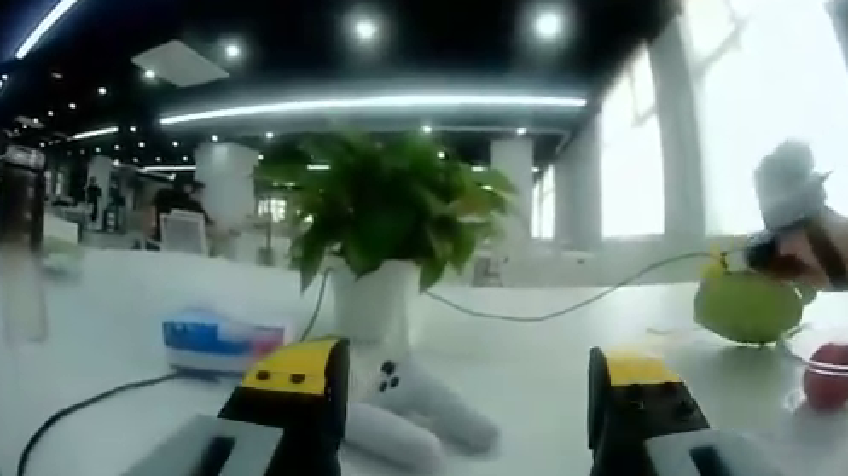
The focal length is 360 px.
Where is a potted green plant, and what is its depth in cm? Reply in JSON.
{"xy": [388, 210], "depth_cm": 41.7}
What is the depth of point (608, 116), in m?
4.047
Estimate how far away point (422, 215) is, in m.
0.435
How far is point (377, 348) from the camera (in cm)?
45.0
